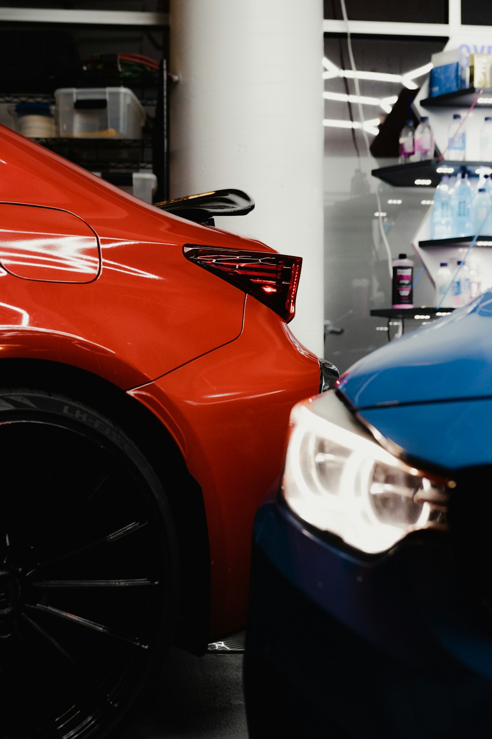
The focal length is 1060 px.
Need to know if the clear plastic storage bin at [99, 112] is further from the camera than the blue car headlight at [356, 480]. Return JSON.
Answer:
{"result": true}
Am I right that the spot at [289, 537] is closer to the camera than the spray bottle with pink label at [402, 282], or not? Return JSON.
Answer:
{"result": true}
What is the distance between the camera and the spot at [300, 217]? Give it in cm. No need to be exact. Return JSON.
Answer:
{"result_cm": 367}
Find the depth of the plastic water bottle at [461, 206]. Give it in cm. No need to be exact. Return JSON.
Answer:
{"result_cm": 435}
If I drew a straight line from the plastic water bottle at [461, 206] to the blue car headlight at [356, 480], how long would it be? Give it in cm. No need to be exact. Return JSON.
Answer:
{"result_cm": 265}
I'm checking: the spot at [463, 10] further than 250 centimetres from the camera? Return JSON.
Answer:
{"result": true}
